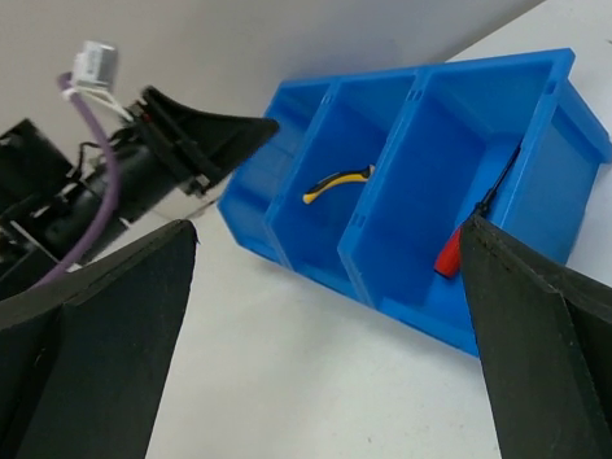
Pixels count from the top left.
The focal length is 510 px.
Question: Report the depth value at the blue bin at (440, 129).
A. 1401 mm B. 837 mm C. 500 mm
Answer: C.

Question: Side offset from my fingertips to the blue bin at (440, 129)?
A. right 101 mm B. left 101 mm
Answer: A.

